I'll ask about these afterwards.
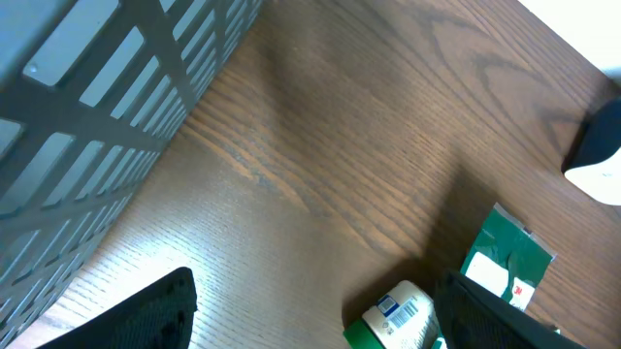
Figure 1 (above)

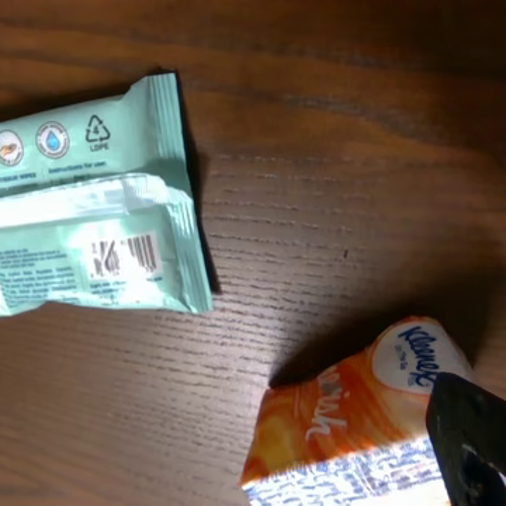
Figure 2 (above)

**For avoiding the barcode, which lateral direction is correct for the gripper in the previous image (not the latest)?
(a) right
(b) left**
(b) left

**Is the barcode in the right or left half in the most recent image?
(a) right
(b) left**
(b) left

